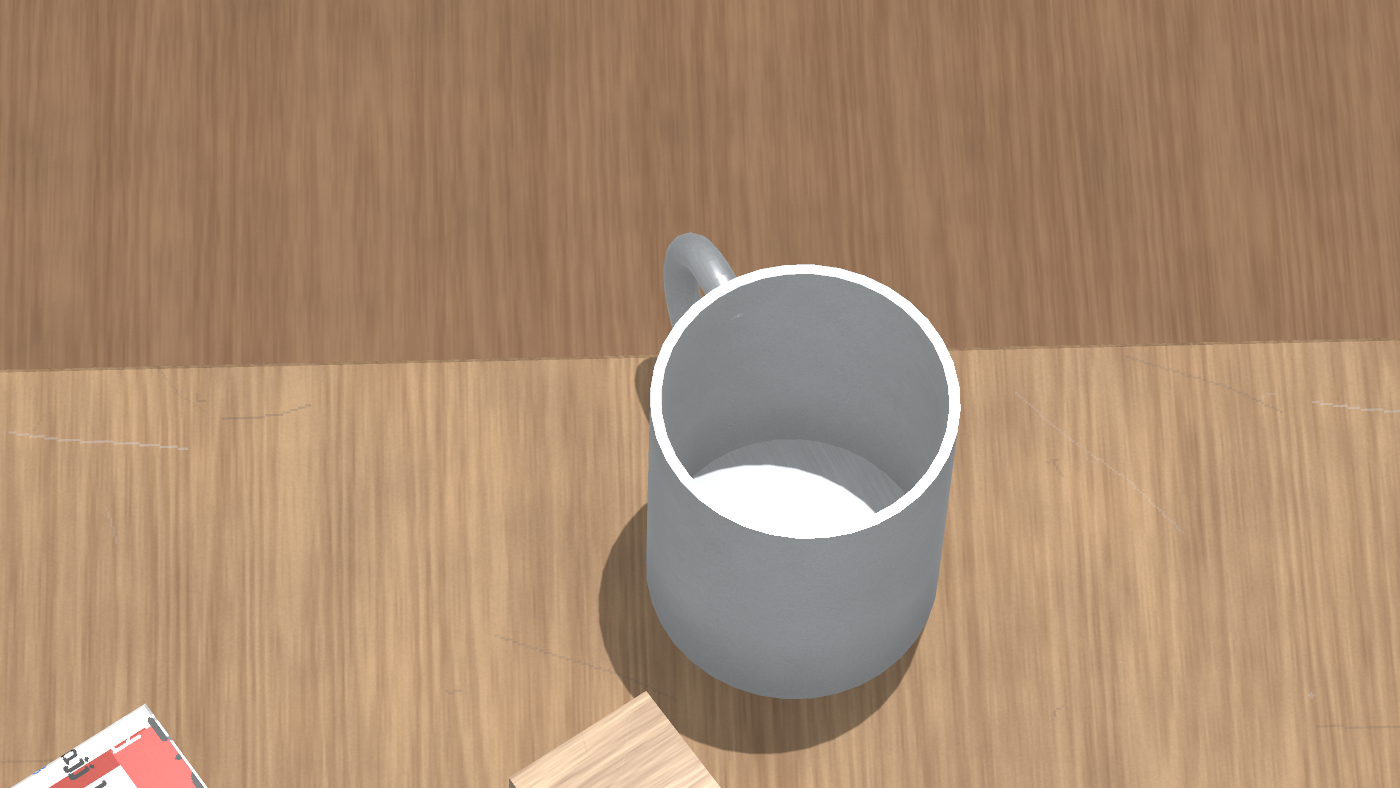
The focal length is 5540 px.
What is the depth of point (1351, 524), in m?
1.604
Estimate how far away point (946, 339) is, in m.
2.538
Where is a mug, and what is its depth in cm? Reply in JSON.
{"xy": [795, 448], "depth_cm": 160.7}
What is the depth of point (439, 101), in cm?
259.2
